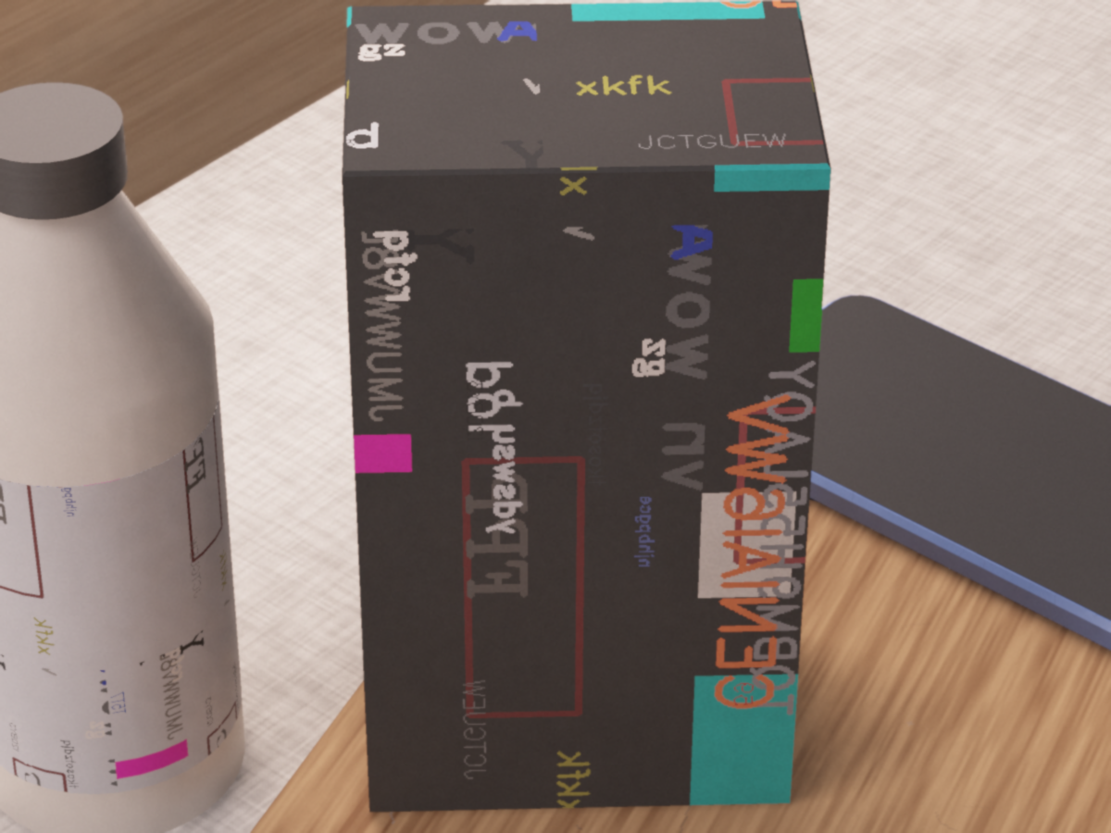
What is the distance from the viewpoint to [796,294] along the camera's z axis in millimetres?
616

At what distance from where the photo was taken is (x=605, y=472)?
2.102 ft

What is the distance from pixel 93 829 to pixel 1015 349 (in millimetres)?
292

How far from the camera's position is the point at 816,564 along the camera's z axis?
76.6 cm

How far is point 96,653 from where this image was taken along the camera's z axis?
2.163ft

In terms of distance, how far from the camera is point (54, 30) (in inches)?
37.40

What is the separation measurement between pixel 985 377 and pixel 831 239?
0.088 m

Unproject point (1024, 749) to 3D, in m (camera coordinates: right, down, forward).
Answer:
(0.106, 0.075, 0.713)

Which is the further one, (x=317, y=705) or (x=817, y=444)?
(x=817, y=444)

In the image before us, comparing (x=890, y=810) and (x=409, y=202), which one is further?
(x=890, y=810)

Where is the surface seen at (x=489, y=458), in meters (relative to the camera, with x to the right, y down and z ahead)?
(-0.013, 0.009, 0.637)

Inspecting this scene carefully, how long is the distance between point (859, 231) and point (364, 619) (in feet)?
0.906

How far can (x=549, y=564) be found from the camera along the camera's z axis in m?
0.654

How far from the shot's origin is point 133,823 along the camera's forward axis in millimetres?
690

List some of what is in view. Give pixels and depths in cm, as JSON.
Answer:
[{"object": "box", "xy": [581, 397], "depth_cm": 62.9}]

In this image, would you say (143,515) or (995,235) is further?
(995,235)

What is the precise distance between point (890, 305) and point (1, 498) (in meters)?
0.289

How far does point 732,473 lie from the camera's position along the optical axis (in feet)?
2.106
